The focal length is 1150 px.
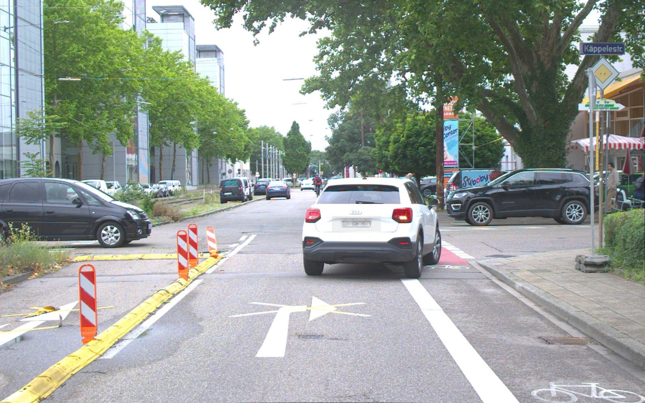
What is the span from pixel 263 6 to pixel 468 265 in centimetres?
1792

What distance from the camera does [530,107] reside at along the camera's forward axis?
39829mm

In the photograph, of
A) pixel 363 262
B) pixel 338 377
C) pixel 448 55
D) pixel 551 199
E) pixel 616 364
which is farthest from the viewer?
pixel 448 55

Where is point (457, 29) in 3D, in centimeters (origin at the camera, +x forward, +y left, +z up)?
(3421, -408, 497)

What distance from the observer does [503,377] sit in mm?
9166

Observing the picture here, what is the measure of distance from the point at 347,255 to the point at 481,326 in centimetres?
453

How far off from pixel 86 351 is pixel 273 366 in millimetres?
2047

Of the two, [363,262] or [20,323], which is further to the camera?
[363,262]

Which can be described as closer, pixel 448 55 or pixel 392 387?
pixel 392 387

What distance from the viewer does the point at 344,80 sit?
1786 inches

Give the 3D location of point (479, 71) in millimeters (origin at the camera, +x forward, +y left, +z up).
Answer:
(40350, -5569, 4399)

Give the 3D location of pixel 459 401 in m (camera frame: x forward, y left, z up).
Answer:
(8.22, -0.99, -1.45)

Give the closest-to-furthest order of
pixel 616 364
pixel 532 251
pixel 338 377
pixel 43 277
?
1. pixel 338 377
2. pixel 616 364
3. pixel 43 277
4. pixel 532 251

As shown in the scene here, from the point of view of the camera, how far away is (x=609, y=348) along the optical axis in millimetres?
10895

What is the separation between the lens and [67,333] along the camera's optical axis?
12.1m

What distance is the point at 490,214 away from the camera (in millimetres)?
32513

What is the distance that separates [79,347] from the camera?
1079 cm

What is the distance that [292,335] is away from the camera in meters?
11.5

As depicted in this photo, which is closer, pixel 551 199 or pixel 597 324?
pixel 597 324

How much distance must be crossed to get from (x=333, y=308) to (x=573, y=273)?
16.8 feet

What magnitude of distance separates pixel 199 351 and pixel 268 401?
8.02ft

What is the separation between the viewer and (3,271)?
16.6m

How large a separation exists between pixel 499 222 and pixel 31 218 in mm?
13336
